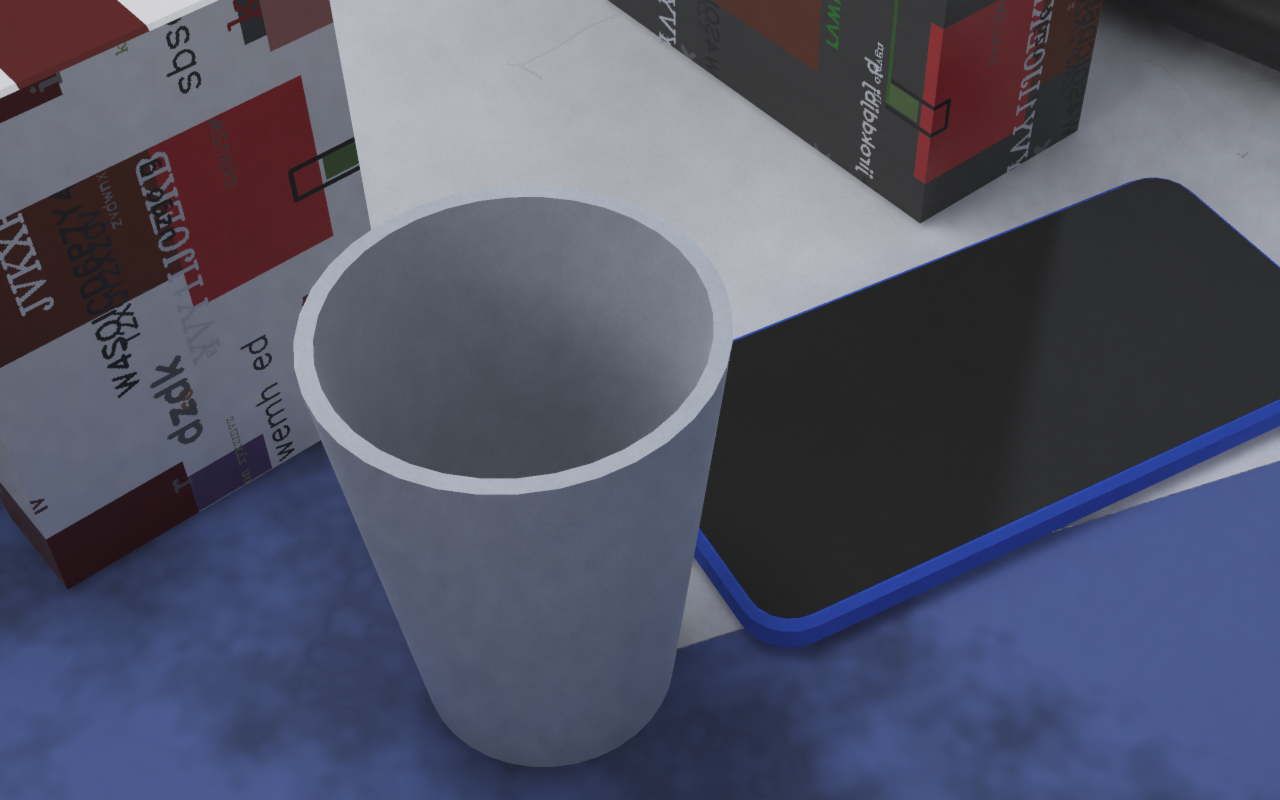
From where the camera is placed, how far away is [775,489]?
352 mm

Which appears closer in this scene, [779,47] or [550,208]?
[550,208]

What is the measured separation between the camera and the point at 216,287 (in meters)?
0.33

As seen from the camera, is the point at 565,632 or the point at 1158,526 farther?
the point at 1158,526

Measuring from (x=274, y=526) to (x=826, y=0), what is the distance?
173 millimetres

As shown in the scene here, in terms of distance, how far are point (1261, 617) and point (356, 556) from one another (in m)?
0.18

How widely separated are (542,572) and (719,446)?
101 mm

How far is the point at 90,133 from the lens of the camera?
0.958 feet

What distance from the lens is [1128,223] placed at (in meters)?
0.40

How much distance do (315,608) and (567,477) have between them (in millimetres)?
114

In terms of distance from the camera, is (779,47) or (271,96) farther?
(779,47)

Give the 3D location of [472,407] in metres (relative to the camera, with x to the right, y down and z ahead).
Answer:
(-0.030, 0.001, 0.317)

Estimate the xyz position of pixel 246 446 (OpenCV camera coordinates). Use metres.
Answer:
(-0.081, 0.010, 0.360)

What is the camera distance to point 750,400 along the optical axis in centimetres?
36.9

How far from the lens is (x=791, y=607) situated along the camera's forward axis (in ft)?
1.09

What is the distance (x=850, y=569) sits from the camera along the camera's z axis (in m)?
0.34

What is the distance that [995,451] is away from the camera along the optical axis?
0.36 meters
